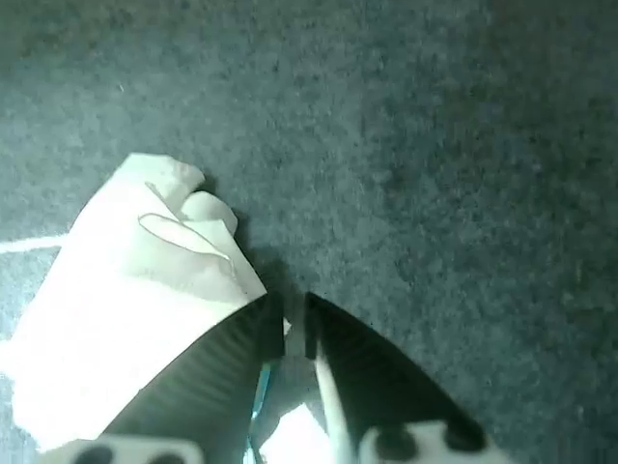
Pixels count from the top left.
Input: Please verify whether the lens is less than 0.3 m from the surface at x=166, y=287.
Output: yes
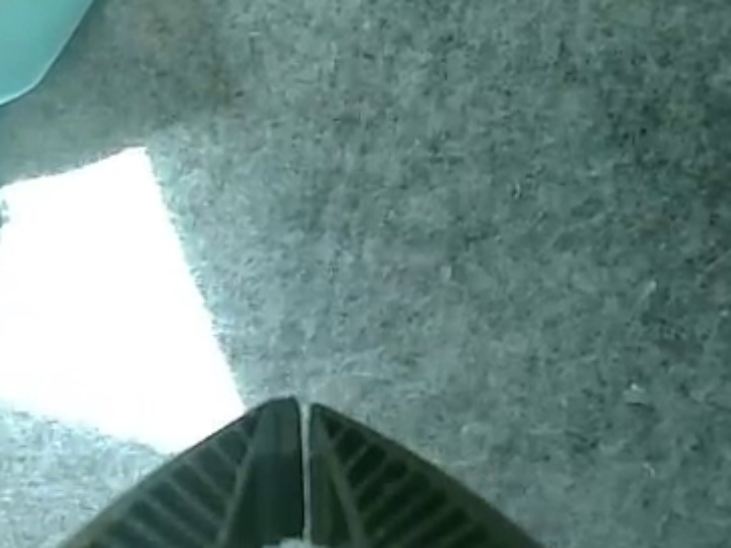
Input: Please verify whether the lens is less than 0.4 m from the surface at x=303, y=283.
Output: yes
